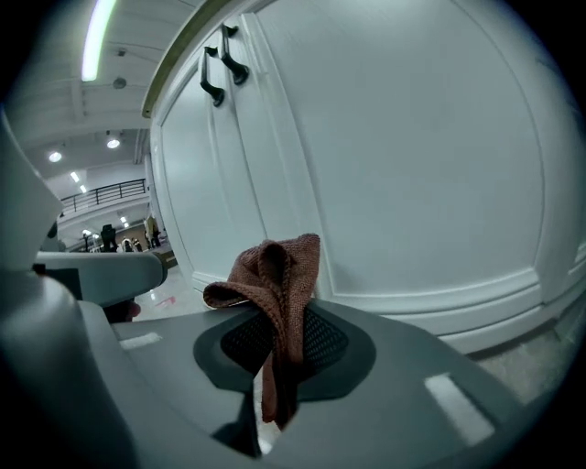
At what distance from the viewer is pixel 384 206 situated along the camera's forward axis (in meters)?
0.073

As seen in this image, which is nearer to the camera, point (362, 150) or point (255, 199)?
point (362, 150)

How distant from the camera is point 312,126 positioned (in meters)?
0.078

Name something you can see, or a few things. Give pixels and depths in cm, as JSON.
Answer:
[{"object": "white door", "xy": [412, 165], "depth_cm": 5.8}, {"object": "cloth", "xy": [275, 284], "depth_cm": 8.8}]

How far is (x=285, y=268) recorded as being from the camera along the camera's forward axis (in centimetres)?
9.0

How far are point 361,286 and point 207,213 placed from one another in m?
0.188

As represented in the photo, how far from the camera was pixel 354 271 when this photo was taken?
0.306 ft

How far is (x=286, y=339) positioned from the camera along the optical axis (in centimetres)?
8.0

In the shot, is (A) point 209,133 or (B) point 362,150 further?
(A) point 209,133

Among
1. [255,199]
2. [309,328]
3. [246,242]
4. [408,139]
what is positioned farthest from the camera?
[246,242]

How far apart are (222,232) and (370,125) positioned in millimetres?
172

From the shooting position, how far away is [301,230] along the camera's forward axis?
0.333ft

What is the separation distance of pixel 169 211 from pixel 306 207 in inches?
11.82

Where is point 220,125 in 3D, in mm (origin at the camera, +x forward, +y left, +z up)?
(112, 73, 107)

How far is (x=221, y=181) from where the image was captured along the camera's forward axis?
0.433 feet

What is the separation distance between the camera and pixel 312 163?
0.086 metres

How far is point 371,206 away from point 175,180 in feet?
0.958

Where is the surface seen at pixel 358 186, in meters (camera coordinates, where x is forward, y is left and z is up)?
(0.077, -0.040, 0.027)
